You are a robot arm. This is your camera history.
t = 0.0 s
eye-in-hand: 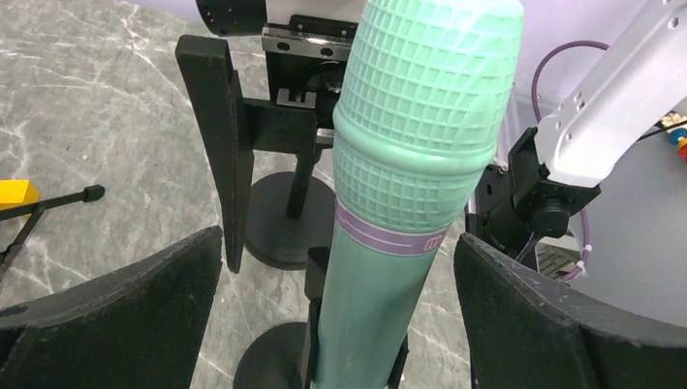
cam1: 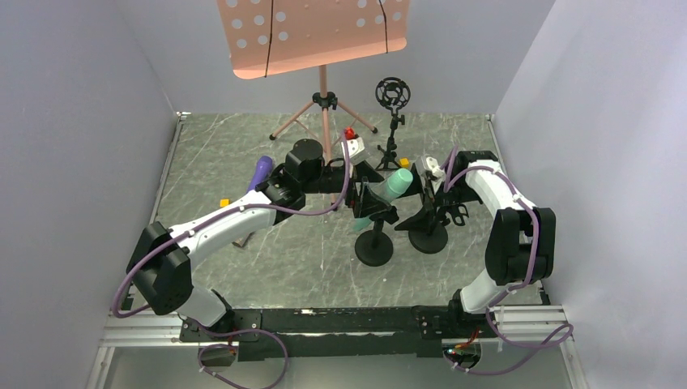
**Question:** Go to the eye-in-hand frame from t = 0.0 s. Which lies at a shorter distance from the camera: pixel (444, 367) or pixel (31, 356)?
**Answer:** pixel (31, 356)

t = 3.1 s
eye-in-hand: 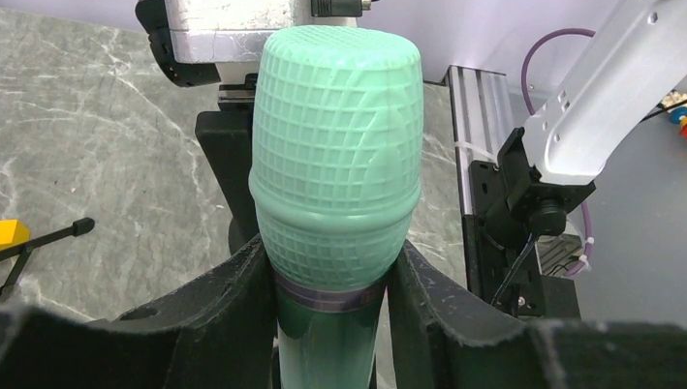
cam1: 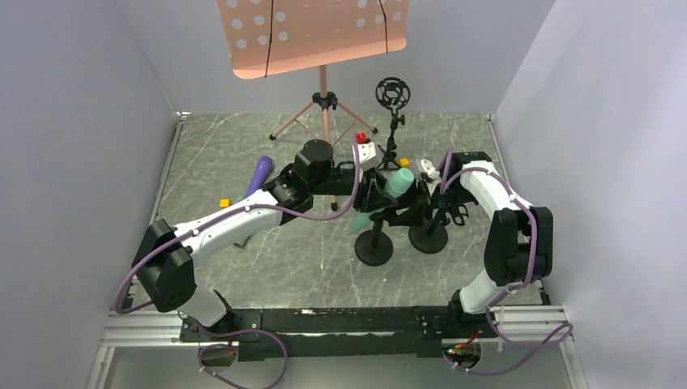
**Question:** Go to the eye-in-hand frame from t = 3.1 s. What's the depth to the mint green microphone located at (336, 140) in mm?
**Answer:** 85

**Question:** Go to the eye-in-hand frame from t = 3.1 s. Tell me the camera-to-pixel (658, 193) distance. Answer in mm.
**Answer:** 571

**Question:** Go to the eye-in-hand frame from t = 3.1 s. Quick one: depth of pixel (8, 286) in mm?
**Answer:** 365

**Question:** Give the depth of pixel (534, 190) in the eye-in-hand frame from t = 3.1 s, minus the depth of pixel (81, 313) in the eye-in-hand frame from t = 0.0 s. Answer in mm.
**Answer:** 288

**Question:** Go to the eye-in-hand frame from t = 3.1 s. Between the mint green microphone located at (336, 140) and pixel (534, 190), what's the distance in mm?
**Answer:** 327

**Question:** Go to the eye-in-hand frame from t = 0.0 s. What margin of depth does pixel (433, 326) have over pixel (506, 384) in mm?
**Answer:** 331

